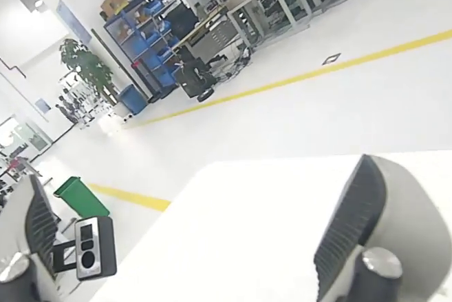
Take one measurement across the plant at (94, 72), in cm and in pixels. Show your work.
True span ≈ 140.1 cm
Endpoints: (61, 42), (116, 93)
Span in the image = √((116 − 61)² + (93 − 42)²) = 75 px
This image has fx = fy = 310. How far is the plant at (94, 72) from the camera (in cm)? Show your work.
Distance = focal length × true span ÷ span in the image = 310 × 140.1 ÷ 75 = 579.1 cm
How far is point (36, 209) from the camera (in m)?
0.102
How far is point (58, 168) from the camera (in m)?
5.739
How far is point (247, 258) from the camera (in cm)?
42.6
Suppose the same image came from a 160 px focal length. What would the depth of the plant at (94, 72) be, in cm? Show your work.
Distance = focal length × true span ÷ span in the image = 160 × 140.1 ÷ 75 = 298.9 cm
